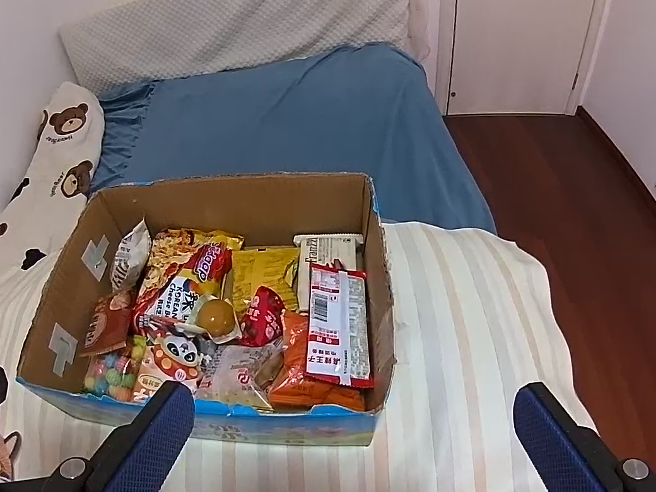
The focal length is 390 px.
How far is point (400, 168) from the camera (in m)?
0.994
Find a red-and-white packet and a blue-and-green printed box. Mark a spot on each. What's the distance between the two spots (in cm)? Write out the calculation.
Red-and-white packet: pixel (339, 327), depth ≈ 35.5 cm
Blue-and-green printed box: pixel (276, 207), depth ≈ 43.3 cm
Difference across the image ≈ 14.5 cm
Depth difference = 43.3 − 35.5 = 7.8 cm
Distance = √(difference across the image² + depth difference²) = √(14.5² + 7.8²) = 16.5 cm
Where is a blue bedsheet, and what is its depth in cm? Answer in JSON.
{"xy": [349, 108], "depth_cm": 117.7}
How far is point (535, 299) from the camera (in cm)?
46.1
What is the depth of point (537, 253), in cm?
139.9
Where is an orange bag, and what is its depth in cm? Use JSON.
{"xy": [293, 390], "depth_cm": 32.0}
